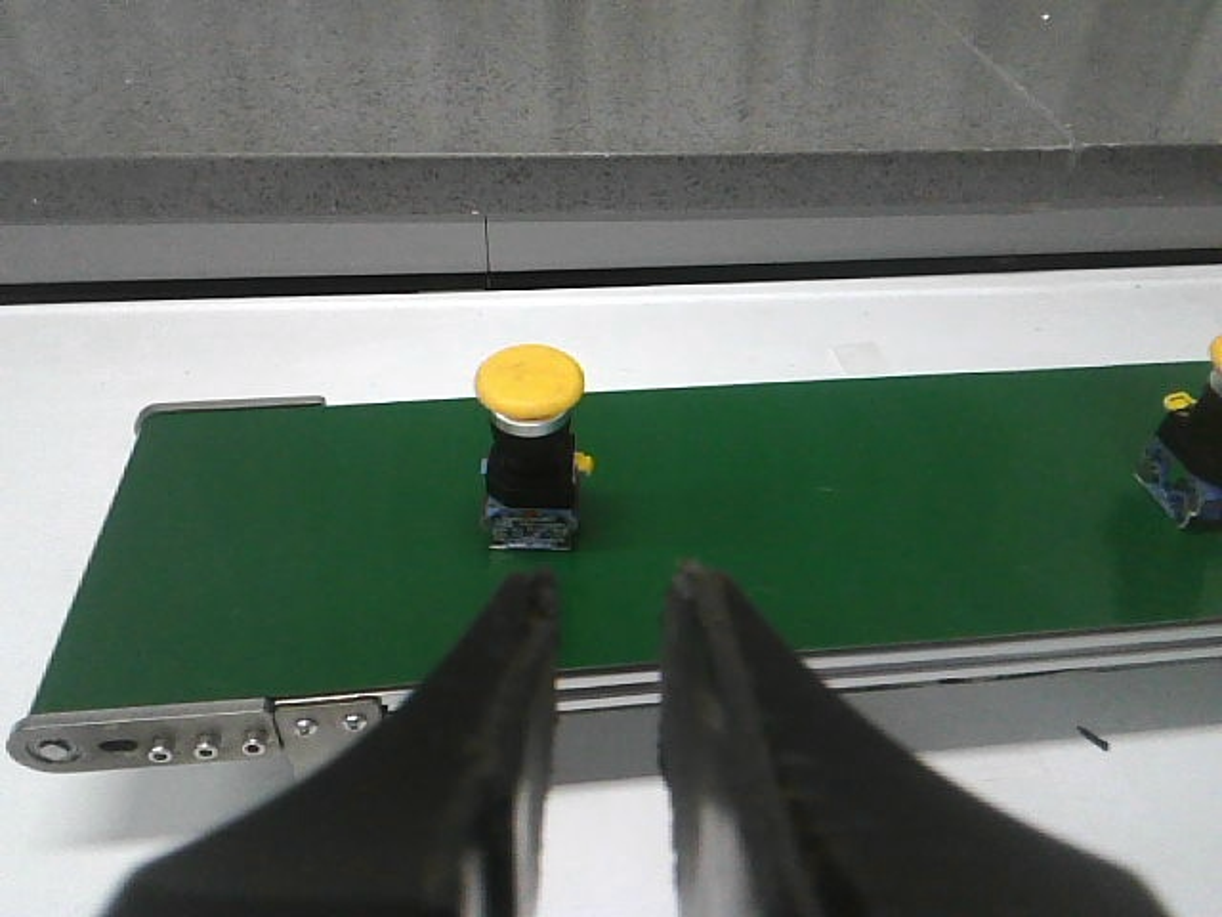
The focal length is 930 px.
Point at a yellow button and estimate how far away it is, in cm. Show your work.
Position in the image: (527, 381)
Edge pixels: (476, 383), (583, 383)
Size in pixels = 583 - 476 = 107 px
Actual size ≈ 3.7 cm
Depth = focal length × actual size / size in pixels = 930 × 3.7 / 107 = 32.2 cm
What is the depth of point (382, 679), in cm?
31.0
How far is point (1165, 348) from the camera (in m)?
0.594
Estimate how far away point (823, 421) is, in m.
0.420
